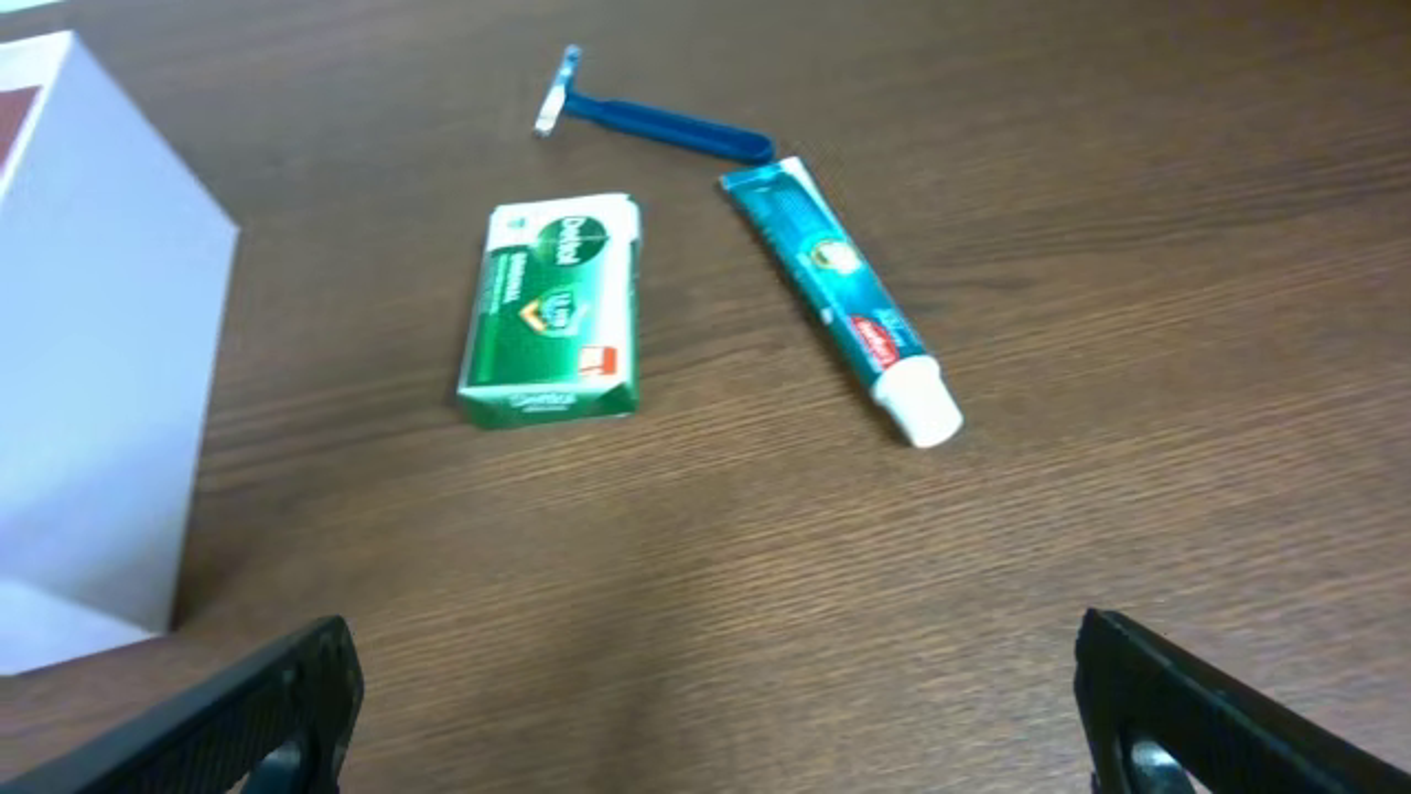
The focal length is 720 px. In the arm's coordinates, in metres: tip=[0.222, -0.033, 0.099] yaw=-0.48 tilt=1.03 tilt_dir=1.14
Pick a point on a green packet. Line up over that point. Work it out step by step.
Green packet: at (552, 345)
Where the gripper would land: (736, 768)
Offset right in the picture ~ -0.057 m
Offset up in the picture ~ 0.123 m
Picture right, in the arm's axes = (cos(yaw), sin(yaw)) = (cos(-0.48), sin(-0.48)) = (0.887, -0.462)
Picture up, in the arm's axes = (-sin(yaw), cos(yaw)) = (0.462, 0.887)
Move = offset right * picture right + offset up * picture up = -0.057 * (0.887, -0.462) + 0.123 * (0.462, 0.887) = (0.006, 0.135) m
Goal = tip + move = (0.222, -0.033) + (0.006, 0.135) = (0.228, 0.102) m
Length of the move = sqrt(0.006**2 + 0.135**2) = 0.135 m
Lined up to begin with (within 0.02 m)? 0.135 >= 0.02, so no
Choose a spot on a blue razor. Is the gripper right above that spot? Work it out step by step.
Blue razor: at (728, 142)
Where the gripper would land: (736, 768)
Offset right in the picture ~ 0.003 m
Offset up in the picture ~ 0.244 m
Picture right, in the arm's axes = (cos(yaw), sin(yaw)) = (cos(-0.48), sin(-0.48)) = (0.887, -0.462)
Picture up, in the arm's axes = (-sin(yaw), cos(yaw)) = (0.462, 0.887)
Move = offset right * picture right + offset up * picture up = 0.003 * (0.887, -0.462) + 0.244 * (0.462, 0.887) = (0.115, 0.215) m
Goal = tip + move = (0.222, -0.033) + (0.115, 0.215) = (0.337, 0.182) m
Length of the move = sqrt(0.115**2 + 0.215**2) = 0.244 m
Lined up (within 0.02 m)? 0.244 >= 0.02, so no
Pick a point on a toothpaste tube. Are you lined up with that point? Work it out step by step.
Toothpaste tube: at (777, 195)
Where the gripper would land: (736, 768)
Offset right in the picture ~ 0.022 m
Offset up in the picture ~ 0.205 m
Picture right, in the arm's axes = (cos(yaw), sin(yaw)) = (cos(-0.48), sin(-0.48)) = (0.887, -0.462)
Picture up, in the arm's axes = (-sin(yaw), cos(yaw)) = (0.462, 0.887)
Move = offset right * picture right + offset up * picture up = 0.022 * (0.887, -0.462) + 0.205 * (0.462, 0.887) = (0.114, 0.172) m
Goal = tip + move = (0.222, -0.033) + (0.114, 0.172) = (0.336, 0.139) m
Length of the move = sqrt(0.114**2 + 0.172**2) = 0.206 m
Lined up (within 0.02 m)? 0.206 >= 0.02, so no
